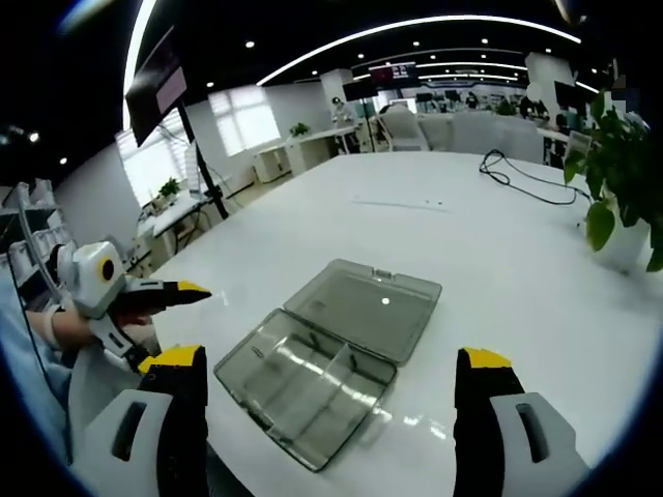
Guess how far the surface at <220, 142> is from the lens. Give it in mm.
Approximately 3874 mm.
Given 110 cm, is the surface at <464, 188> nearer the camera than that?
Yep.
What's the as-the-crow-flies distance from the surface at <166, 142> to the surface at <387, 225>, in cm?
Approximately 489.2 cm.
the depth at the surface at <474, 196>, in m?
Approximately 0.448 m.
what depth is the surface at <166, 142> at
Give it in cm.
Approximately 306.9 cm.
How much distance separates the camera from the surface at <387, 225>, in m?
Approximately 0.432 m.
